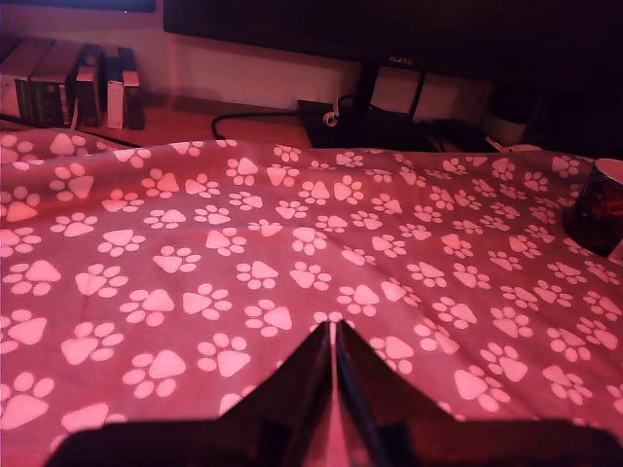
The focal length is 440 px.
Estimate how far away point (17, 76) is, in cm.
43.4
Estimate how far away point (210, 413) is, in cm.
23.9
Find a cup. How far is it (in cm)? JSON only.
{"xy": [594, 221], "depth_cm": 45.2}
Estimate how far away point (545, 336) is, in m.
0.338
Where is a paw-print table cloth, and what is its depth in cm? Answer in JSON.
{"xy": [169, 269], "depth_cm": 32.1}
